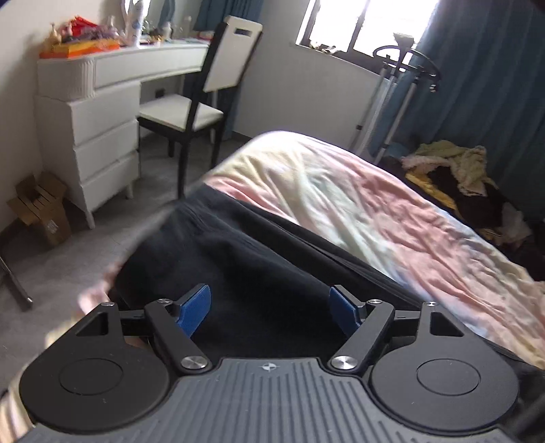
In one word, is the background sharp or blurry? Blurry
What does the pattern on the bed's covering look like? It has soft, blotchy patches of pink, cream and other pale colours.
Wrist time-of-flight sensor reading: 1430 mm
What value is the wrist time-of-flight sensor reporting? The wrist time-of-flight sensor is reporting 1430 mm.
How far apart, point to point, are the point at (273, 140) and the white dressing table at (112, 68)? 26.3 inches
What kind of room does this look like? It looks like a bedroom with a bed in it.
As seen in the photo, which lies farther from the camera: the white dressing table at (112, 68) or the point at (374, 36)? The point at (374, 36)
